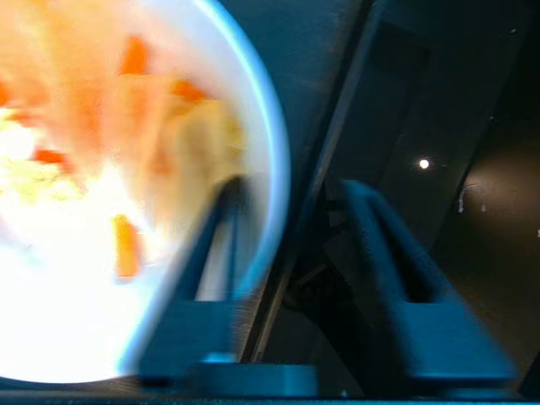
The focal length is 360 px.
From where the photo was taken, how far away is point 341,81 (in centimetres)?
14.6

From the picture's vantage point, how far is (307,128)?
0.149 meters

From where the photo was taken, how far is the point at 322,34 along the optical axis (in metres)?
0.142

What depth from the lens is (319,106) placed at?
148 millimetres

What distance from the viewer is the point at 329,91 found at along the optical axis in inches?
5.78

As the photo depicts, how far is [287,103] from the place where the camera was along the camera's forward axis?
14.6 centimetres

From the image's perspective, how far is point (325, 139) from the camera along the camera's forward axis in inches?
5.90

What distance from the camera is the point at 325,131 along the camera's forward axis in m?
0.150

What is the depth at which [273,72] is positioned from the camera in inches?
5.65
